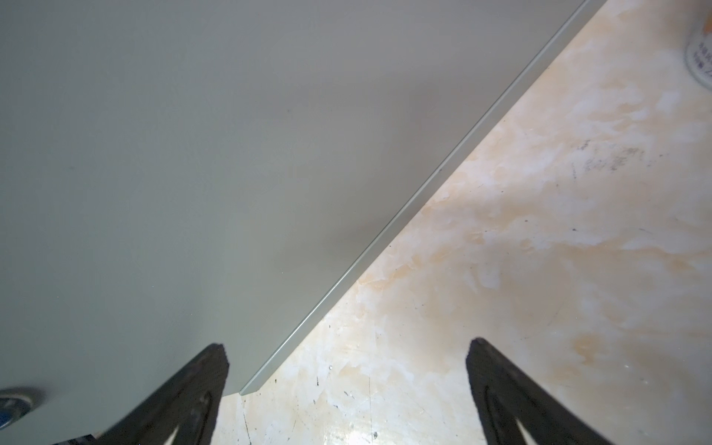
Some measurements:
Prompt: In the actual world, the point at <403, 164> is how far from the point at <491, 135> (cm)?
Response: roughly 8.8 cm

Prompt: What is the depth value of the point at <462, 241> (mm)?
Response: roughly 186 mm

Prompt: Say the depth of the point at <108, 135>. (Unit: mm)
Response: roughly 74 mm

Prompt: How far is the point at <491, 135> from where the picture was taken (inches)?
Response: roughly 7.8 in

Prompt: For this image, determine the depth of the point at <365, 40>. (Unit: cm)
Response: roughly 10.1 cm

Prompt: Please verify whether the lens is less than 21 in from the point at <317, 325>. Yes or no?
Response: yes

